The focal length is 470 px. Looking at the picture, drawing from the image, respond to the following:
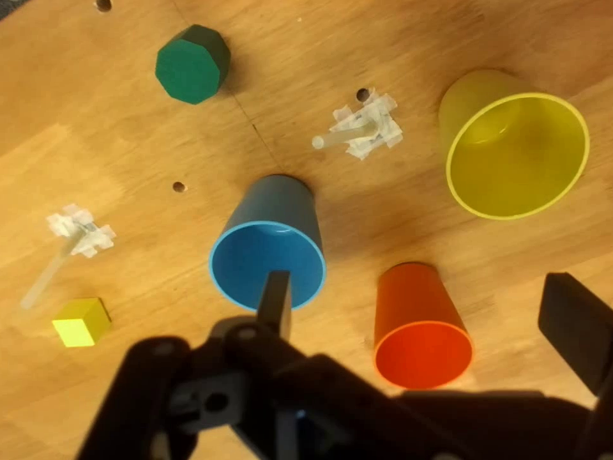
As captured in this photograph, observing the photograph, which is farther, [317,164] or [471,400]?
[317,164]

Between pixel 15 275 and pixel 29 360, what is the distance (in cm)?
11.8

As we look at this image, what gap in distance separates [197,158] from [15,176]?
0.147 meters

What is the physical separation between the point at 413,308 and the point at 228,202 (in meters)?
0.167

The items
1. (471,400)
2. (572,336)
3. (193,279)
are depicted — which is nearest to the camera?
(471,400)

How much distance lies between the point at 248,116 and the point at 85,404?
1.330ft

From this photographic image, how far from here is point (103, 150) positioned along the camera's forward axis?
361 mm

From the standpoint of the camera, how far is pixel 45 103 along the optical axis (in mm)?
342

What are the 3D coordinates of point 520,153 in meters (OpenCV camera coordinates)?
(0.144, -0.052, 0.310)

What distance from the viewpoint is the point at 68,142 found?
0.358 metres

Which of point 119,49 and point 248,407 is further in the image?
point 119,49

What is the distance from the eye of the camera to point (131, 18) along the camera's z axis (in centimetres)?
30.6

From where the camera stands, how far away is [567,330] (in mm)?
140

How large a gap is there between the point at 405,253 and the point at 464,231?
53mm

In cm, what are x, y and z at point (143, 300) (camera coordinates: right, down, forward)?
(-15.3, 6.7, 44.8)

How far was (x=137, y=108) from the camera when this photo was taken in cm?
34.0

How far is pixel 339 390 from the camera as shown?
8.7 centimetres

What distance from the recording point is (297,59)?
0.315 meters

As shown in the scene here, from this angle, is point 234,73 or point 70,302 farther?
point 70,302

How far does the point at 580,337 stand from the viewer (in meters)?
0.133

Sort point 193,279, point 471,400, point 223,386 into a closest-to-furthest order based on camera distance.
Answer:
point 471,400 < point 223,386 < point 193,279

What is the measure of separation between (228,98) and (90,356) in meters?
0.325

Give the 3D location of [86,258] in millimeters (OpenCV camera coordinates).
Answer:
(-193, 25, 422)
